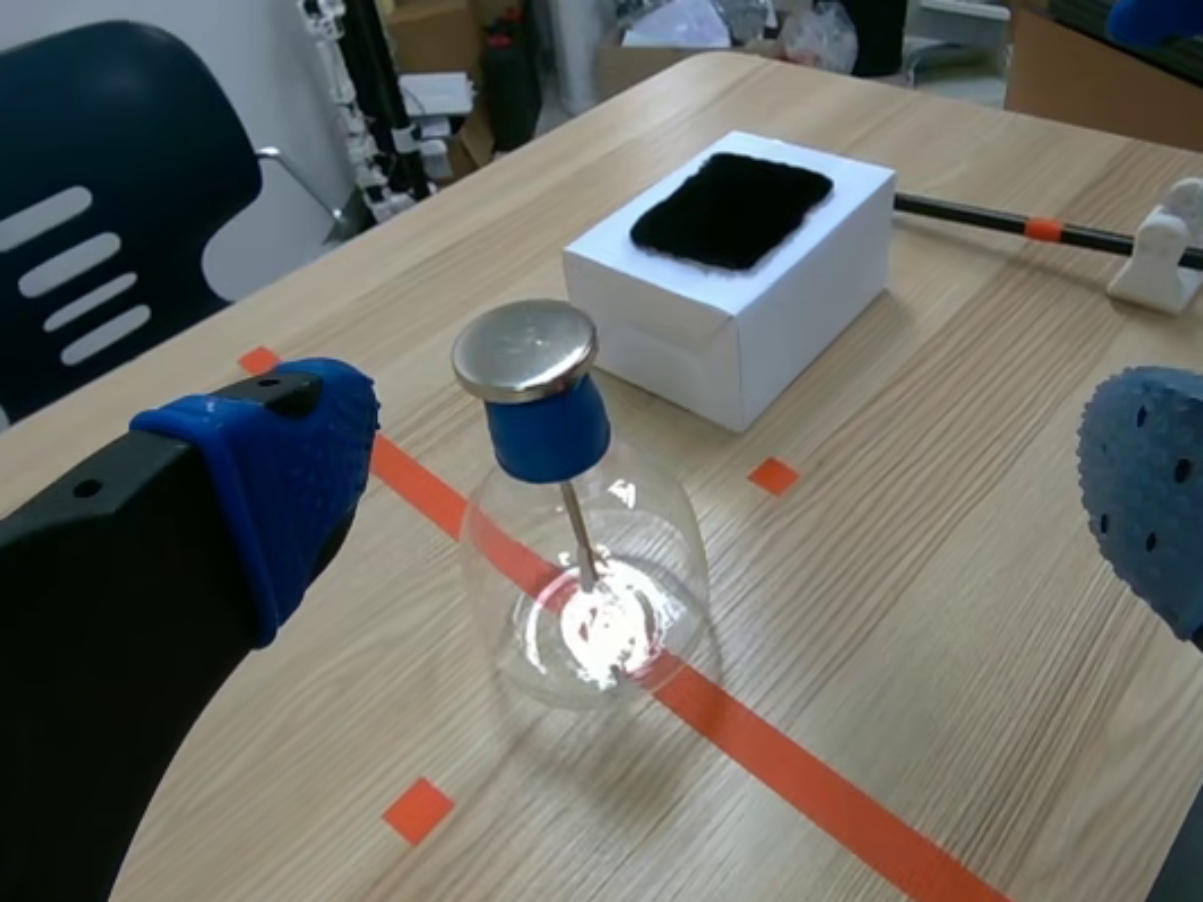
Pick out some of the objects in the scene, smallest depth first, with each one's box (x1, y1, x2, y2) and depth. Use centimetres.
- clear glass jar: [455, 301, 710, 708], 30.6 cm
- white box: [563, 131, 895, 432], 42.4 cm
- cardboard box: [445, 99, 495, 181], 220.3 cm
- cardboard box: [597, 29, 780, 99], 221.5 cm
- clear plastic bag: [778, 0, 859, 75], 224.5 cm

